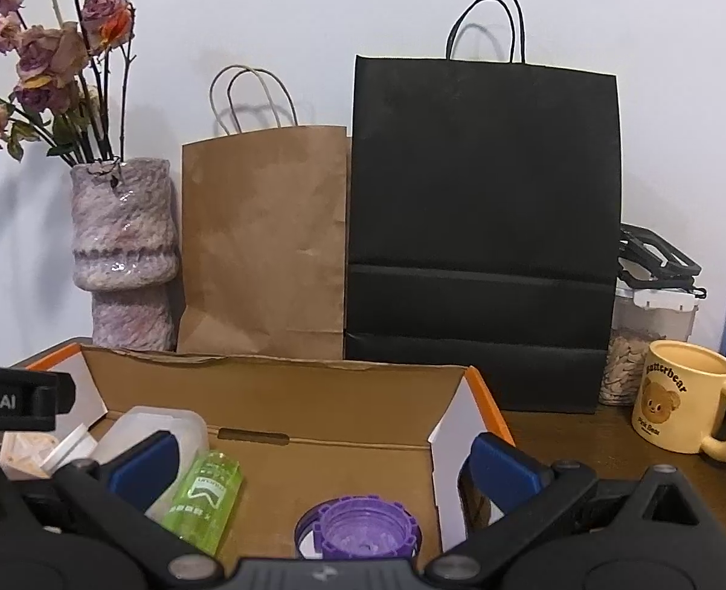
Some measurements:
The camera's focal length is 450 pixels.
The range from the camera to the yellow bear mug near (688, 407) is 30.3 centimeters.
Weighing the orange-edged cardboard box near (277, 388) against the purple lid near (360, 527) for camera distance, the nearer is the purple lid.
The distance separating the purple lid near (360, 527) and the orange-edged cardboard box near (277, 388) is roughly 14.5 centimeters.
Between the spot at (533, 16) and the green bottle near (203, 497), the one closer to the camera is the green bottle near (203, 497).
